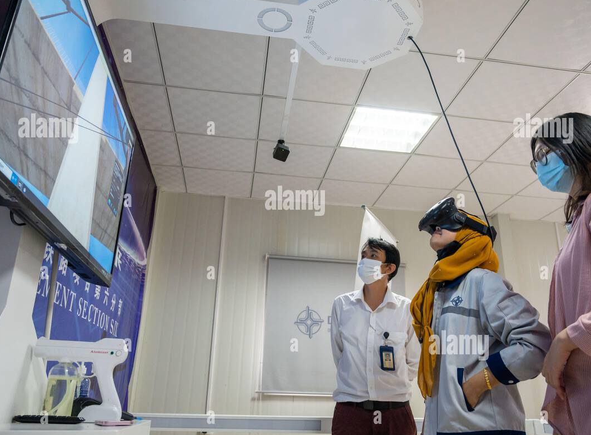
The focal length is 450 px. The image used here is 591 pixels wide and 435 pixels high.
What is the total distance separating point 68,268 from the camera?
216 cm

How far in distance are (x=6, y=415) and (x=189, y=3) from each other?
1.89 metres

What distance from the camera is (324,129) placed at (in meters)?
3.67

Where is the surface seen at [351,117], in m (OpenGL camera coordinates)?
(0.44, 0.78, -3.52)

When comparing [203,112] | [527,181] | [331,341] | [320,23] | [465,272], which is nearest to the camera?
[465,272]

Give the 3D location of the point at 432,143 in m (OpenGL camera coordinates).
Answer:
(1.17, 0.63, -3.84)

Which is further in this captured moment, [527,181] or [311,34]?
[527,181]

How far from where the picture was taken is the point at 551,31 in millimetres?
2689

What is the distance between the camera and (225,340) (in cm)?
439

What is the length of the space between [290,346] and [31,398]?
10.5 ft

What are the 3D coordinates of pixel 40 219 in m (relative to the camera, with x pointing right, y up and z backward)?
(-0.67, -0.01, -1.19)

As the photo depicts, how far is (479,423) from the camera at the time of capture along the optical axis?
4.45 ft

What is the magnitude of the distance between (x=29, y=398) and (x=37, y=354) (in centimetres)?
13

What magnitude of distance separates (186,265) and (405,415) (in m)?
2.75

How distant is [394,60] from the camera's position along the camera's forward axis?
9.59ft

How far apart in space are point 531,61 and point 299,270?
2791 millimetres

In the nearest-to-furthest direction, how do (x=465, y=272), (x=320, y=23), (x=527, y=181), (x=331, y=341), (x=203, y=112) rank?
(x=465, y=272) → (x=320, y=23) → (x=331, y=341) → (x=203, y=112) → (x=527, y=181)

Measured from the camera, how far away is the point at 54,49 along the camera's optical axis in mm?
1317

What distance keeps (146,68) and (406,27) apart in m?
1.77

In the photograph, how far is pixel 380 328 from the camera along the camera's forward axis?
277 cm

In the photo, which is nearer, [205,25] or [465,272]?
[465,272]

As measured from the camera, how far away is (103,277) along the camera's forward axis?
180cm

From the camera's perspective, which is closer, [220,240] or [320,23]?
[320,23]
